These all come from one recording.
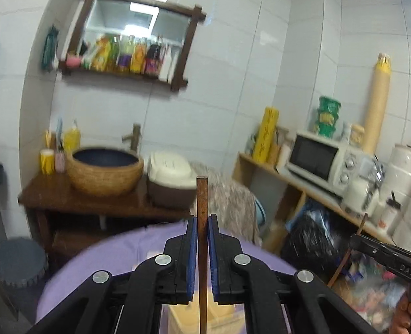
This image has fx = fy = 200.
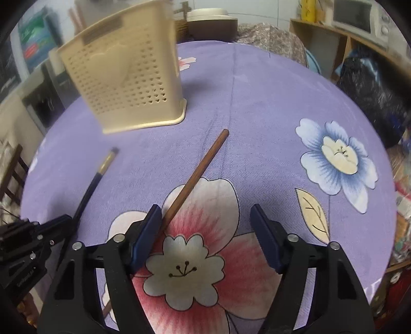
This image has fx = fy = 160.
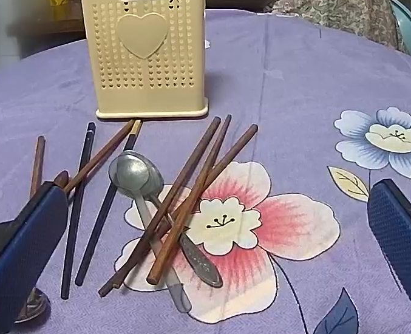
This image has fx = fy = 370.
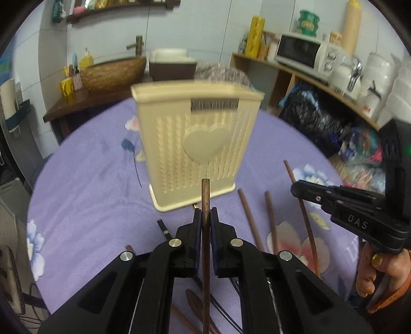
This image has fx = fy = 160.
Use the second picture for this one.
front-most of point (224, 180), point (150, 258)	point (150, 258)
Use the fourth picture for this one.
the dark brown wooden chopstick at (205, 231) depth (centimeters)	12
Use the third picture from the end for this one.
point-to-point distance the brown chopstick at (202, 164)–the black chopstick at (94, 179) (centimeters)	13
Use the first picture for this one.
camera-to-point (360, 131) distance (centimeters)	80
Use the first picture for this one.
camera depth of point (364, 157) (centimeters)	73
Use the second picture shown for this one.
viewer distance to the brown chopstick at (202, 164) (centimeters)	15
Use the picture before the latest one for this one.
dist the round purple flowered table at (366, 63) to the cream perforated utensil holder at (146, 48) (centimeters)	36
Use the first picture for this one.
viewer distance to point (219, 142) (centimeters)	139
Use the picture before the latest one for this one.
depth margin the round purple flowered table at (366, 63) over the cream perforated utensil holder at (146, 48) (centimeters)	16
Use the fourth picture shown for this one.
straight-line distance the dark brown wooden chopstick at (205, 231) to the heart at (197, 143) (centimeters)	9
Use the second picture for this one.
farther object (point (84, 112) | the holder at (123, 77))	point (84, 112)
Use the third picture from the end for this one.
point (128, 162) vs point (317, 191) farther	point (128, 162)
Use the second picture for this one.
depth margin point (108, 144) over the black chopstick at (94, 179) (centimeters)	3
